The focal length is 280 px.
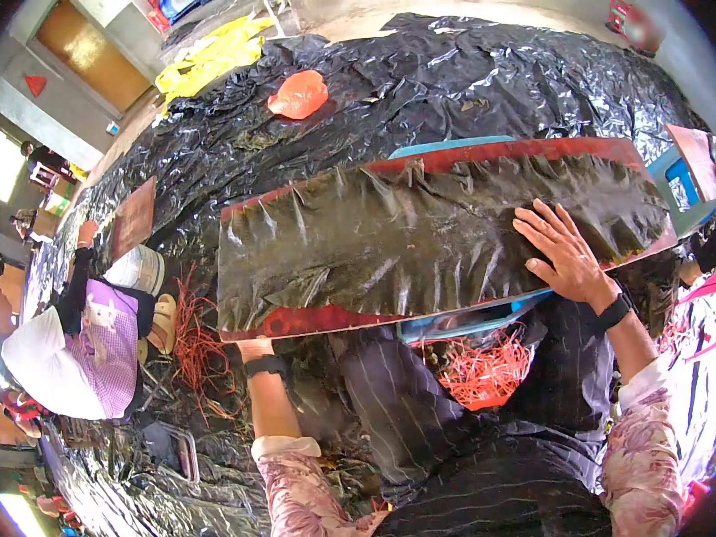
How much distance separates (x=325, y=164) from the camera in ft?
3.26

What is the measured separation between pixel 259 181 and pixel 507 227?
3.177 feet

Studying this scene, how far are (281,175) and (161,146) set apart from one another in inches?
41.13

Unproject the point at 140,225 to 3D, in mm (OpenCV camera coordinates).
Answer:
(-693, -137, 668)

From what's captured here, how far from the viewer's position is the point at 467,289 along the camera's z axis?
1.120ft

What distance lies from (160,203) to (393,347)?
4.581ft

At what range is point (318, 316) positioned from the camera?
376 mm

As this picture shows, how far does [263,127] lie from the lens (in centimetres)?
110.4

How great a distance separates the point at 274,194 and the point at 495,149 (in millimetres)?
383

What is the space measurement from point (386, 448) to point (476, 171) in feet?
1.44

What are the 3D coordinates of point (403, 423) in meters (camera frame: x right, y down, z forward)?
(0.066, 0.223, 0.347)

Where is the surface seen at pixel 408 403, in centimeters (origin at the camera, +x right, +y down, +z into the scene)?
(7.4, 19.4, 36.0)

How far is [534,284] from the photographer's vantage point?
12.67 inches

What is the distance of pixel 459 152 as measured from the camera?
1.295ft

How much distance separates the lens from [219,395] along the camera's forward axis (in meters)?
0.82

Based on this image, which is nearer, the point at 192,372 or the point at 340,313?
the point at 340,313

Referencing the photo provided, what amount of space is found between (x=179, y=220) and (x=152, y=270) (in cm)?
27.0

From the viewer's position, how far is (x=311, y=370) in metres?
0.74

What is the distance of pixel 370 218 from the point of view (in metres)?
0.40

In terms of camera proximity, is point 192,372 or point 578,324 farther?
point 192,372
